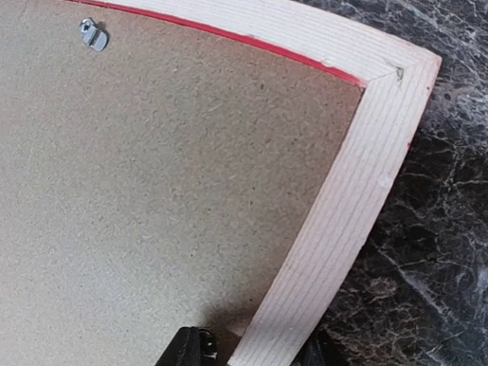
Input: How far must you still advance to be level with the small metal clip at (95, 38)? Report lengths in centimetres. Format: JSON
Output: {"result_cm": 6.6}
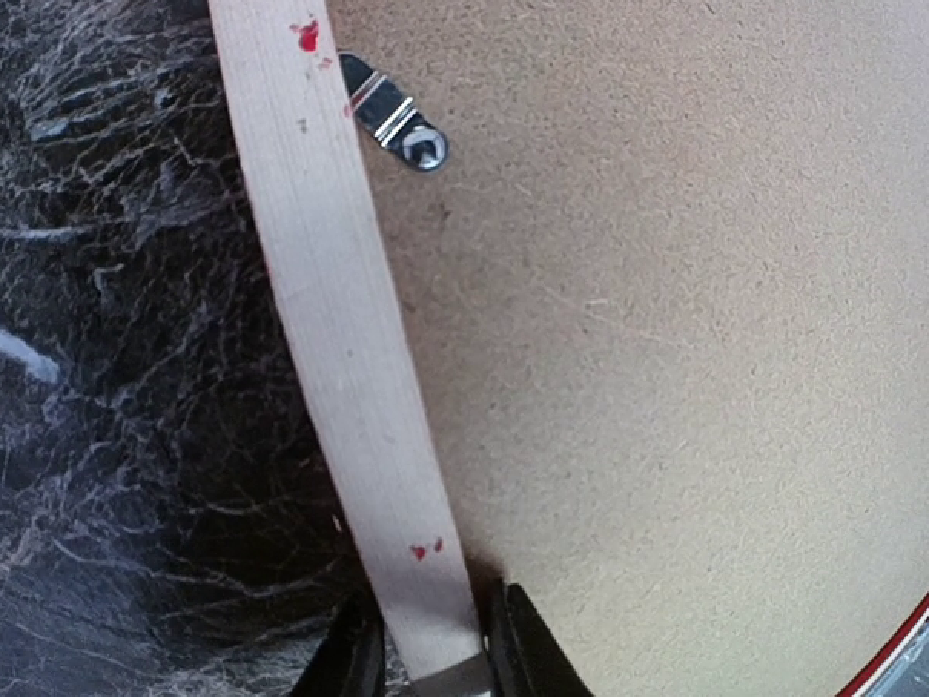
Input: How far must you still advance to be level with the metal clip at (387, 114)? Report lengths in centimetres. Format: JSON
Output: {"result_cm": 2.7}
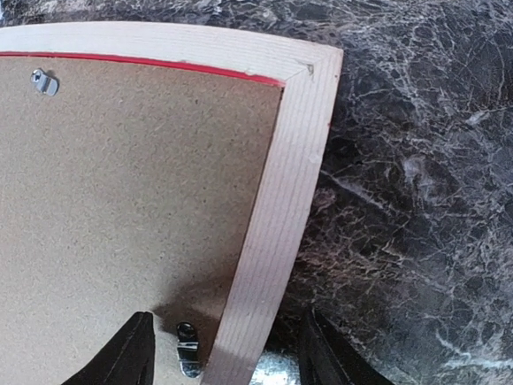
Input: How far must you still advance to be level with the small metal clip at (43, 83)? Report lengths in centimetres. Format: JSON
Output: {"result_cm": 6.5}
